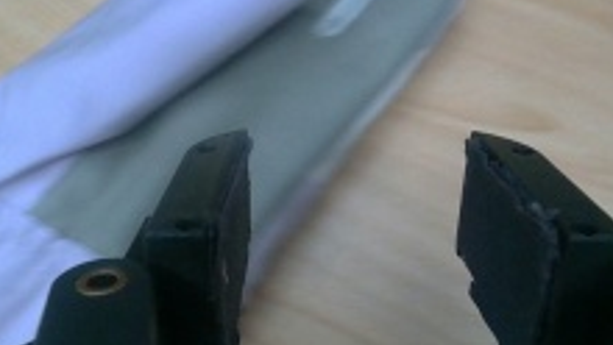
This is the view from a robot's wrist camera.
(1) If I'm looking through this camera, how far away is the point at column 288, row 287? (Unit: centimeters)
Solution: approx. 18.2 cm
(2) how far apart the point at column 104, row 18 and the point at column 447, row 296
(Unit: centimeters)
Solution: approx. 13.1 cm
(3) In the actual world, the point at column 285, row 176 is how far from the point at column 224, row 196? (Unit: centimeters)
Solution: approx. 9.0 cm
(4) How far is the point at column 569, row 107 from me, looking through this camera? (Unit: centimeters)
Solution: approx. 21.1 cm
(5) I'd like the distance from the camera to the point at column 447, row 296. (Unit: centimeters)
Solution: approx. 18.0 cm
